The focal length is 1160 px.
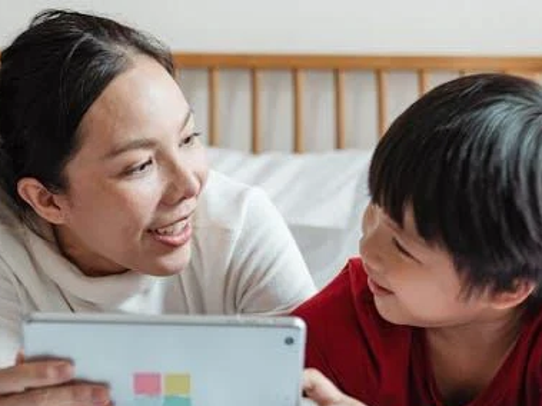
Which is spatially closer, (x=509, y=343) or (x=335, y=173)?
(x=509, y=343)

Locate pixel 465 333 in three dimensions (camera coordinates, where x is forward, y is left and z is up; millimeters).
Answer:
(1031, -167, -113)

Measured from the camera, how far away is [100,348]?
30.7 inches

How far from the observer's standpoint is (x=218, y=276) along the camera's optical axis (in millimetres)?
1181

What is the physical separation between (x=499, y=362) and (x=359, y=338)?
12 cm

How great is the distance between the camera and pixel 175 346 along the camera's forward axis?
0.77 m

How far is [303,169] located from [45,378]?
1509 mm

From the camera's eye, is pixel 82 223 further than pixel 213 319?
Yes

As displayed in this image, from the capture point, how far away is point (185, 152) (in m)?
1.10

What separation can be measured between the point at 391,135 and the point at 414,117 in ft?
0.08

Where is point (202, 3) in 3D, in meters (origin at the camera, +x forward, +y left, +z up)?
(2.58, 0.15, 0.44)

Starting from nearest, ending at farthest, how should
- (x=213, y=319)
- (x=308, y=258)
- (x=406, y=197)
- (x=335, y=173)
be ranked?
(x=213, y=319) → (x=406, y=197) → (x=308, y=258) → (x=335, y=173)

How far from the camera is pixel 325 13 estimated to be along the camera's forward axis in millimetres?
2616

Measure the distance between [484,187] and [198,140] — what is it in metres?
0.37

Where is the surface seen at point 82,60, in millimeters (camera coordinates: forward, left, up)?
(1071, 176, 133)

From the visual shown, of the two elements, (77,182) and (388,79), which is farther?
(388,79)

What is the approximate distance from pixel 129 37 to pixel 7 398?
441mm

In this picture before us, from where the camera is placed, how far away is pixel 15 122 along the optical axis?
1125 mm

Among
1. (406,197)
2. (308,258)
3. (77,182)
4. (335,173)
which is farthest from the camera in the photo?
(335,173)

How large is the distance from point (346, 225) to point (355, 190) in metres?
0.15

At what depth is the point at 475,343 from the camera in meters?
1.03

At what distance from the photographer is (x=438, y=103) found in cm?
93

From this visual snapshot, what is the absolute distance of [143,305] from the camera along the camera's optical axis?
3.86ft
